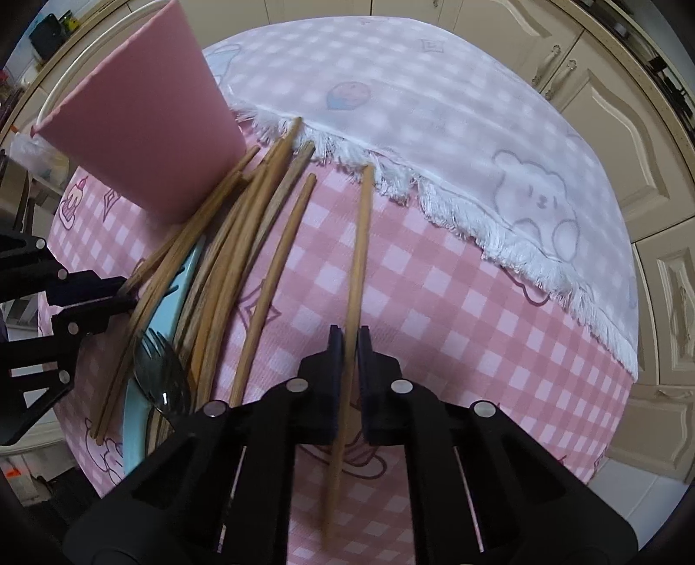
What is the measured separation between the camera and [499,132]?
0.15m

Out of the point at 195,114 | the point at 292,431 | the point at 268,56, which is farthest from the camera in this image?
the point at 268,56

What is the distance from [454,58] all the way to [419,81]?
6.0cm

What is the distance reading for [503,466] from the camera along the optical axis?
0.141ft

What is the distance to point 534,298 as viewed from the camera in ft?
0.43

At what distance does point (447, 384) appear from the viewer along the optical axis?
12.2cm

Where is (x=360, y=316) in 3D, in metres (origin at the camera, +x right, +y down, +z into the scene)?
(0.005, 0.024, 0.130)

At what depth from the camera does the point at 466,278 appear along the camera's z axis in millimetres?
133

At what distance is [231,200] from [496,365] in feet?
0.57

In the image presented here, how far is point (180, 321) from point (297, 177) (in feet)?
0.34

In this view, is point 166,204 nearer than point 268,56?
Yes

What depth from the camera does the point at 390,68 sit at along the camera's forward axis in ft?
0.53

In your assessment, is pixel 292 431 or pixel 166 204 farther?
pixel 166 204

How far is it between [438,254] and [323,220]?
63 millimetres

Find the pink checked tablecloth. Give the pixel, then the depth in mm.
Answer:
[456,313], 130 mm

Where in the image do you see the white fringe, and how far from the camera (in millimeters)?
(434, 195), 138 millimeters

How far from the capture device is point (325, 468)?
0.11 m

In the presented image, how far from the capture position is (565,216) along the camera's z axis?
0.14m

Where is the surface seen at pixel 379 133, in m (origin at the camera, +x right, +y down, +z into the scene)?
(0.018, -0.081, 0.147)
